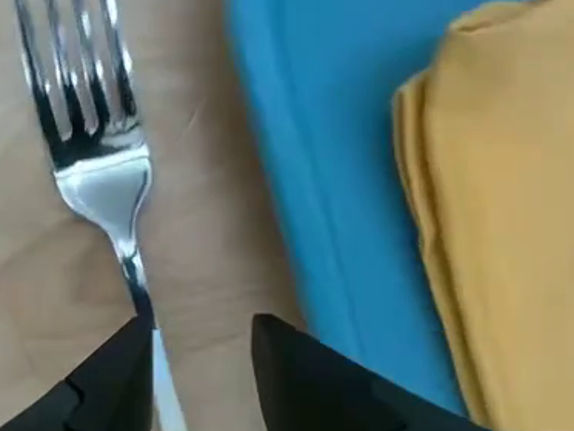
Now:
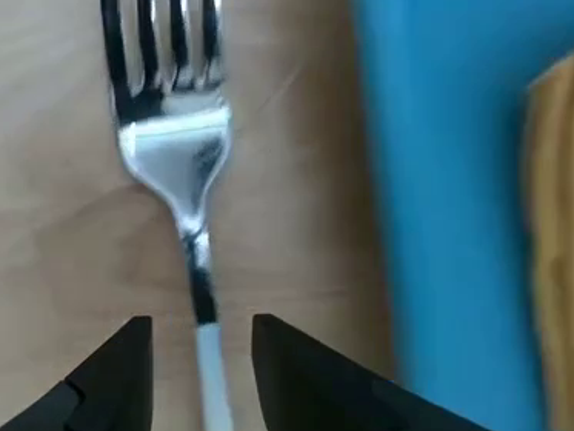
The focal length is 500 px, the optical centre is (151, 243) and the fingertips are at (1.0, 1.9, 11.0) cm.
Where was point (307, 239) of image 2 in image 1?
[225, 248]
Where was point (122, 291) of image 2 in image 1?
[72, 311]
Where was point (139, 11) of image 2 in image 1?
[59, 71]
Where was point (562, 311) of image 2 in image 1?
[446, 282]
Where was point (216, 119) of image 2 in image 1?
[138, 153]
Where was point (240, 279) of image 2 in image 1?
[172, 289]
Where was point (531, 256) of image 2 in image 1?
[418, 243]
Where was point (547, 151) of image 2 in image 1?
[409, 152]
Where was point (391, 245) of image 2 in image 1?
[294, 245]
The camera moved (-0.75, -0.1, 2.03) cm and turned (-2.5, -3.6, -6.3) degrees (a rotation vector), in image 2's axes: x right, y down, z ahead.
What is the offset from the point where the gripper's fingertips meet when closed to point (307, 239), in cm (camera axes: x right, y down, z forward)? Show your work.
Same point in image 1: (225, 248)
Lens distortion: small
With the camera's turn undone = (225, 248) rotated by (2.5, 3.6, 6.3) degrees = (258, 236)
Shift in x = 258 - 307 = -49 px
Pixels from centre = 258 - 151 = 107 px
Depth = (focal length · move right - pixels from centre · move ahead) / shift = (500 · (-0.75) - 107 · 2.03) / (-49) = (-375 - 217.21) / (-49) = -592.21 / (-49) = 12.1 cm
Right of the camera = (x - centre x) · depth / focal length = (307 - 151) · 12.1 / 500 = 3.8 cm
Down from the camera = (y - centre y) · depth / focal length = (239 - 243) · 12.1 / 500 = -0.1 cm
Offset = (right, down, depth) - fingertips = (3.8, -0.1, 12.1) - (1.0, 1.9, 11.0) = (2.8, -2.0, 1.1) cm
Would closing now pinch that exact spot? no
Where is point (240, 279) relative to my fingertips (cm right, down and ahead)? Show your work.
Same point in image 1: (172, 289)
Lens distortion: small
With the camera's turn undone = (172, 289) rotated by (2.5, 3.6, 6.3) degrees = (199, 271)
Shift in x = 199 - 240 = -41 px
Pixels from centre = 199 - 151 = 48 px
Depth = (focal length · move right - pixels from centre · move ahead) / shift = (500 · (-0.75) - 48 · 2.03) / (-41) = (-375 - 97.44) / (-41) = -472.44 / (-41) = 11.5 cm
Right of the camera = (x - centre x) · depth / focal length = (240 - 151) · 11.5 / 500 = 2.0 cm
Down from the camera = (y - centre y) · depth / focal length = (279 - 243) · 11.5 / 500 = 0.8 cm
Offset = (right, down, depth) - fingertips = (2.0, 0.8, 11.5) - (1.0, 1.9, 11.0) = (1.0, -1.1, 0.5) cm
Would closing now pinch that exact spot? maybe
